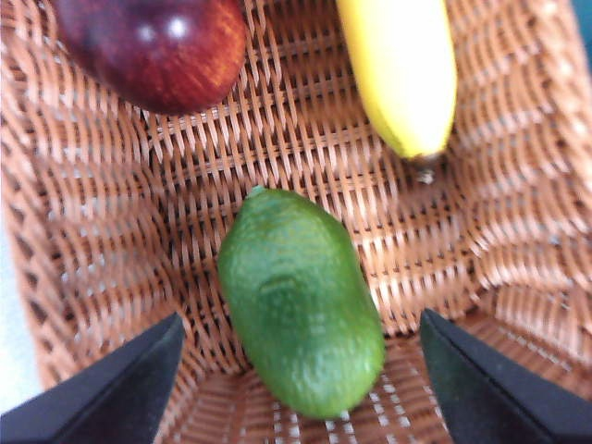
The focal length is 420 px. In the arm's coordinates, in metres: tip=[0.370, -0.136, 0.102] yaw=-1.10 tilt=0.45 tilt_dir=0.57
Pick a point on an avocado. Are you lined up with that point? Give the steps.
Avocado: at (298, 301)
Spot straight below the gripper: (308, 316)
Gap right in the picture ≈ -0.004 m
Gap up in the picture ≈ 0.005 m
Picture right, in the arm's axes = (cos(yaw), sin(yaw)) = (cos(-1.10), sin(-1.10)) = (0.454, -0.891)
Picture up, in the arm's axes = (-sin(yaw), cos(yaw)) = (0.891, 0.454)
Move = gap right * picture right + gap up * picture up = -0.004 * (0.454, -0.891) + 0.005 * (0.891, 0.454) = (0.003, 0.006) m
Target = tip + move = (0.370, -0.136) + (0.003, 0.006) = (0.373, -0.130) m
Distance to move = sqrt(0.003^2 + 0.006^2) = 0.007 m
Lined up (within 0.02 m)? 0.007 < 0.02, so yes
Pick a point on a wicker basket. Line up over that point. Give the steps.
Wicker basket: at (518, 232)
Spot straight below the gripper: (308, 316)
Gap right in the picture ≈ 0.080 m
Gap up in the picture ≈ 0.029 m
Picture right, in the arm's axes = (cos(yaw), sin(yaw)) = (cos(-1.10), sin(-1.10)) = (0.454, -0.891)
Picture up, in the arm's axes = (-sin(yaw), cos(yaw)) = (0.891, 0.454)
Move = gap right * picture right + gap up * picture up = 0.080 * (0.454, -0.891) + 0.029 * (0.891, 0.454) = (0.062, -0.058) m
Target = tip + move = (0.370, -0.136) + (0.062, -0.058) = (0.432, -0.194) m
Distance to move = sqrt(0.062^2 + (-0.058)^2) = 0.085 m
Lined up before moving (within 0.02 m)? 0.085 >= 0.02, so no
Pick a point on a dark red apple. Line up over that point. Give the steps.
Dark red apple: at (153, 51)
Spot straight below the gripper: (308, 316)
Gap right in the picture ≈ -0.051 m
Gap up in the picture ≈ 0.089 m
Picture right, in the arm's axes = (cos(yaw), sin(yaw)) = (cos(-1.10), sin(-1.10)) = (0.454, -0.891)
Picture up, in the arm's axes = (-sin(yaw), cos(yaw)) = (0.891, 0.454)
Move = gap right * picture right + gap up * picture up = -0.051 * (0.454, -0.891) + 0.089 * (0.891, 0.454) = (0.056, 0.086) m
Target = tip + move = (0.370, -0.136) + (0.056, 0.086) = (0.426, -0.050) m
Distance to move = sqrt(0.056^2 + 0.086^2) = 0.103 m
Lined up before moving (within 0.02 m)? 0.103 >= 0.02, so no
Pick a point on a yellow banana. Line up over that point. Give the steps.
Yellow banana: at (402, 69)
Spot straight below the gripper: (308, 316)
Gap right in the picture ≈ 0.034 m
Gap up in the picture ≈ 0.087 m
Picture right, in the arm's axes = (cos(yaw), sin(yaw)) = (cos(-1.10), sin(-1.10)) = (0.454, -0.891)
Picture up, in the arm's axes = (-sin(yaw), cos(yaw)) = (0.891, 0.454)
Move = gap right * picture right + gap up * picture up = 0.034 * (0.454, -0.891) + 0.087 * (0.891, 0.454) = (0.093, 0.009) m
Target = tip + move = (0.370, -0.136) + (0.093, 0.009) = (0.463, -0.127) m
Distance to move = sqrt(0.093^2 + 0.009^2) = 0.093 m
Lined up before moving (within 0.02 m)? 0.093 >= 0.02, so no
